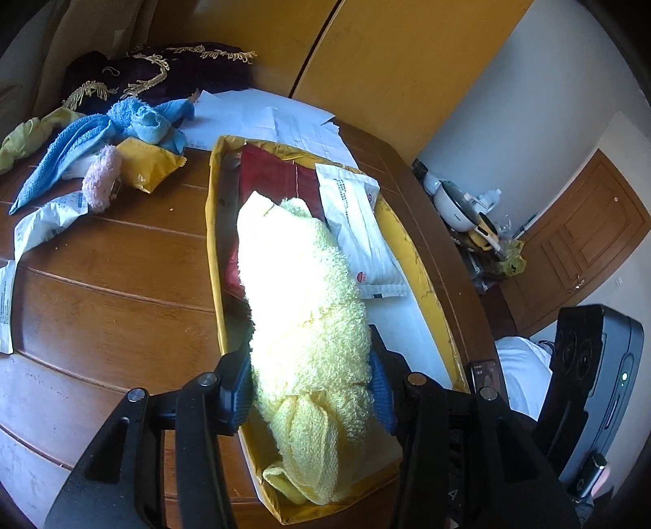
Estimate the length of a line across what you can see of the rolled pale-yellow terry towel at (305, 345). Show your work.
Real span ≈ 4.8 cm
Opposite edges: (250, 352), (370, 338)
Span in pixels = √((370 − 250)² + (352 − 338)²) = 121 px
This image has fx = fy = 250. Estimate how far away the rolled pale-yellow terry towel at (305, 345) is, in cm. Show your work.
Depth = focal length × real span ÷ span in pixels = 250 × 4.8 ÷ 121 = 9.9 cm
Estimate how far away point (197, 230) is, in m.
0.193
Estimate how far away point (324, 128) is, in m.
0.461
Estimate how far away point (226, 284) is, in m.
0.134
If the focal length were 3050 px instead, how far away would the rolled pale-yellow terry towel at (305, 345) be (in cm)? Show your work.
Depth = focal length × real span ÷ span in pixels = 3050 × 4.8 ÷ 121 = 121.0 cm
